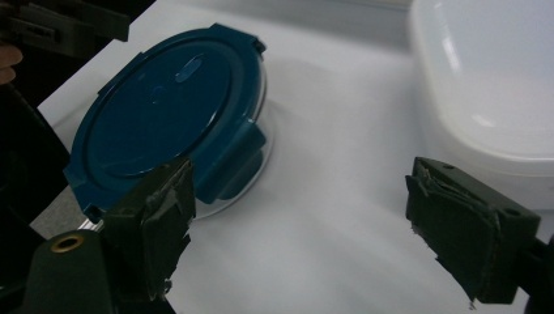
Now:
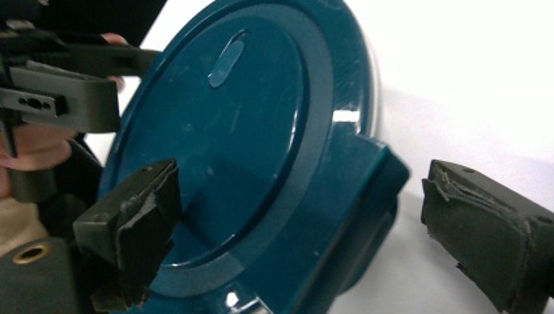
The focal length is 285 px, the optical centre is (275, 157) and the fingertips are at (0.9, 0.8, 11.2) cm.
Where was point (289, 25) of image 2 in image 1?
[230, 59]
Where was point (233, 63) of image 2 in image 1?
[192, 71]
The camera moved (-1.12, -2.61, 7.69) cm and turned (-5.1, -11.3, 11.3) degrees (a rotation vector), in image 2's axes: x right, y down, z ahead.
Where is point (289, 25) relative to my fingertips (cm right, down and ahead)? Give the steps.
Match in image 1: (230, 59)
Lens distortion: small
With the camera's turn undone = (230, 59) rotated by (5.1, 11.3, -11.3) degrees = (265, 37)
Shift in x = 265 - 289 = -24 px
Pixels from centre = 265 - 275 = -10 px
Depth = (focal length * move right - pixels from centre * move ahead) / shift = (285 * (-1.12) - (-10) * 7.69) / (-24) = (-319.2 - (-76.9)) / (-24) = -242.3 / (-24) = 10.1 cm
Right of the camera = (x - centre x) * depth / focal length = (289 - 275) * 10.1 / 285 = 0.5 cm
Down from the camera = (y - centre y) * depth / focal length = (25 - 157) * 10.1 / 285 = -4.7 cm
From the fingertips = (right, down, depth) - fingertips = (0.5, -4.7, 10.1) - (0.9, 0.8, 11.2) = (-0.4, -5.5, -1.1) cm
Is that point where the fingertips would close? no
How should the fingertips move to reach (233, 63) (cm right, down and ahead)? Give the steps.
Match in image 1: (192, 71)
Lens distortion: small
With the camera's turn undone = (192, 71) rotated by (5.1, 11.3, -11.3) degrees = (231, 59)
Shift in y = 59 - 63 = -4 px, too small to triangulate
Depth by eye ~ 10.6 cm
Right of the camera = (x - centre x) * depth / focal length = (233 - 275) * 10.6 / 285 = -1.6 cm
Down from the camera = (y - centre y) * depth / focal length = (63 - 157) * 10.6 / 285 = -3.5 cm
From the fingertips = (right, down, depth) - fingertips = (-1.6, -3.5, 10.6) - (0.9, 0.8, 11.2) = (-2.5, -4.3, -0.6) cm
Is that point where the fingertips would close? no
